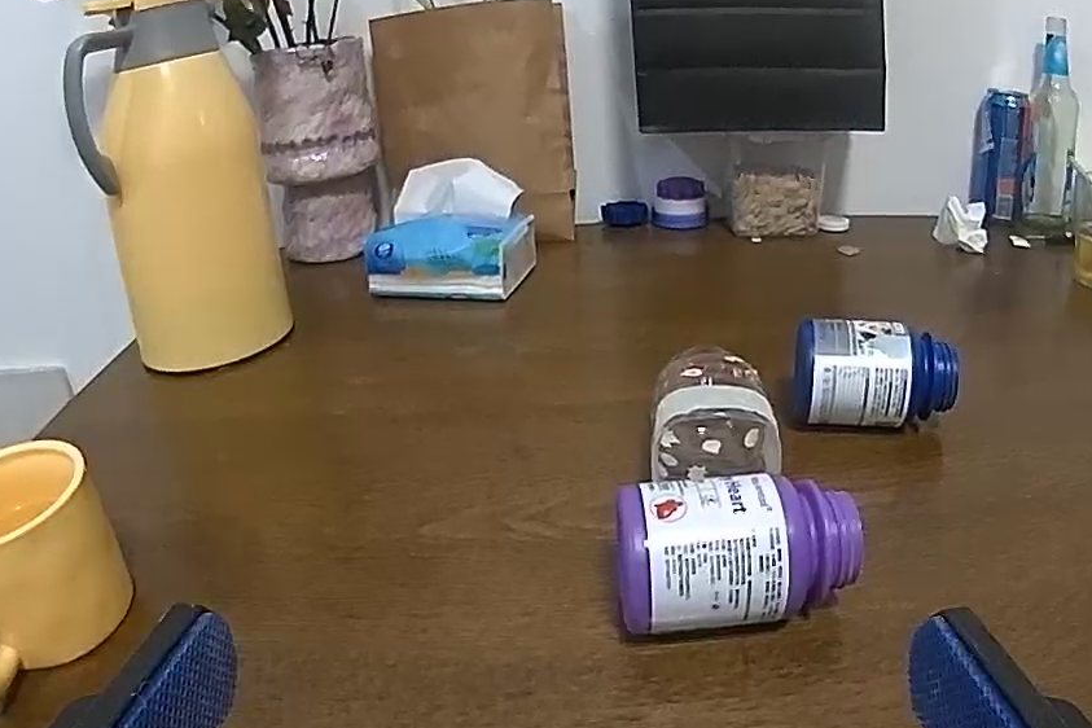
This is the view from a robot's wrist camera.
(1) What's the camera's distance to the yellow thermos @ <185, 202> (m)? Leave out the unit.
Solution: 0.545
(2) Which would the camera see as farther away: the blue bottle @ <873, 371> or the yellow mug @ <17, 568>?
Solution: blue bottle
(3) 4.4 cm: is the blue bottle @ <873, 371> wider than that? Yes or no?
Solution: Yes.
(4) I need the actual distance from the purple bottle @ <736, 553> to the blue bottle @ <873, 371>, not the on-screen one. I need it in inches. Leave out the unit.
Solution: 7.5
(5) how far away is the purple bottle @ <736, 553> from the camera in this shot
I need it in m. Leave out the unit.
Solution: 0.299
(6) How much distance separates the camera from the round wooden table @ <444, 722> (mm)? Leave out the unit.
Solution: 291
